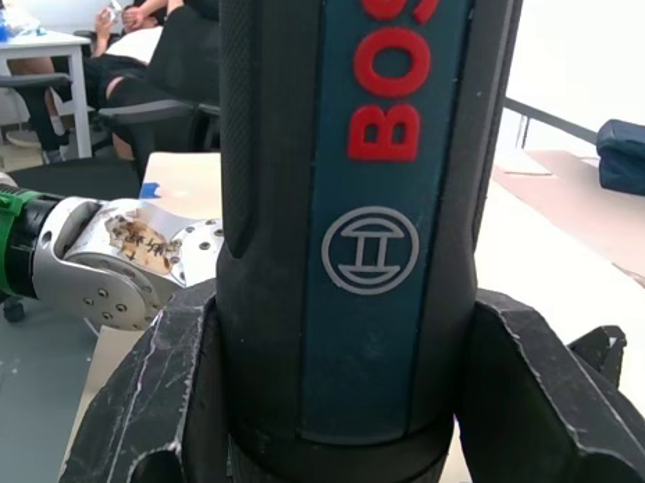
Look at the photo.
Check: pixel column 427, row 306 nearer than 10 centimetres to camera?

Yep.

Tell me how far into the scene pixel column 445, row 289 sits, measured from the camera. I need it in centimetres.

7.1 centimetres.

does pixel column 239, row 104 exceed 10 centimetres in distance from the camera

Nope.

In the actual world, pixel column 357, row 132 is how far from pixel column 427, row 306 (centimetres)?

2.4 centimetres.

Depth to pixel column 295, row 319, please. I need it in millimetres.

69 millimetres.

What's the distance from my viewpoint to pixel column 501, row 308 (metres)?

0.077 metres.

